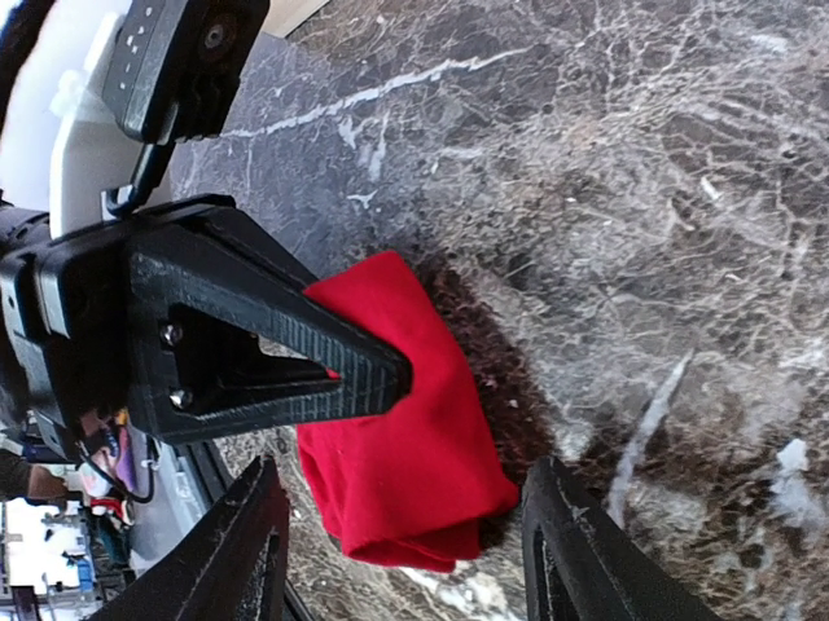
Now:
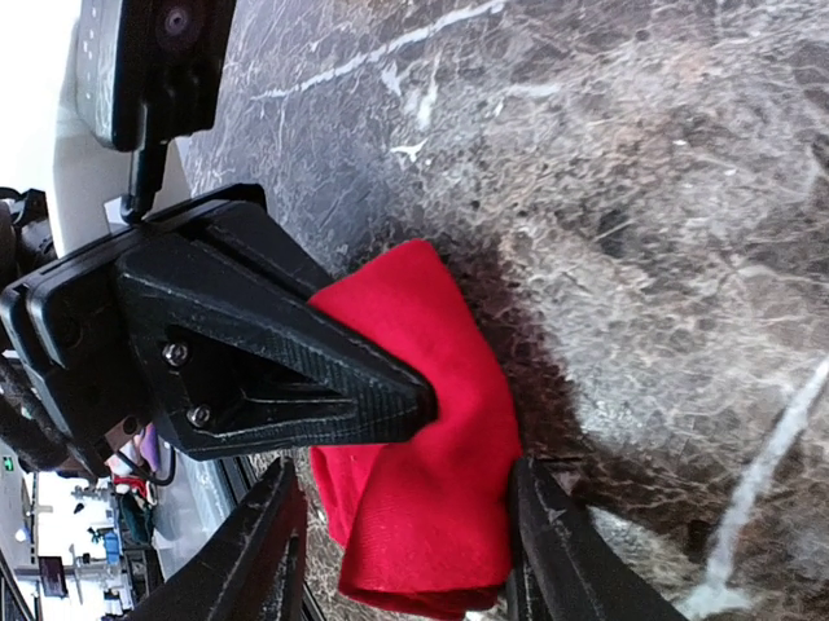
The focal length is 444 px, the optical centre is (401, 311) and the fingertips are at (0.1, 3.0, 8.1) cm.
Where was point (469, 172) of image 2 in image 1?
[411, 220]
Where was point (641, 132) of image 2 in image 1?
[542, 191]
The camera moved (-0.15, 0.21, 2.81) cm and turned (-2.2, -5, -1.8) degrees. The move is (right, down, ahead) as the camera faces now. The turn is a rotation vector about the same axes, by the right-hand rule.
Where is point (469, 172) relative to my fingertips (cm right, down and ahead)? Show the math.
In image 1: (411, 220)
Lens distortion: too large to triangulate
Estimated depth: about 11.3 cm
Right of the camera: about 1.8 cm
Down from the camera: about -3.7 cm
From the fingertips = (right, down, depth) - fingertips = (1.8, -3.7, 11.3) - (0.1, 3.0, 8.1) = (1.7, -6.7, 3.2) cm
Between the fingers? no
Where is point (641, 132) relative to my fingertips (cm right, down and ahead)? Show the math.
In image 1: (542, 191)
Lens distortion: too large to triangulate
Estimated depth: about 7.5 cm
Right of the camera: about 4.8 cm
Down from the camera: about -3.6 cm
From the fingertips = (right, down, depth) - fingertips = (4.8, -3.6, 7.5) - (0.1, 3.0, 8.1) = (4.7, -6.6, -0.6) cm
Between the fingers? no
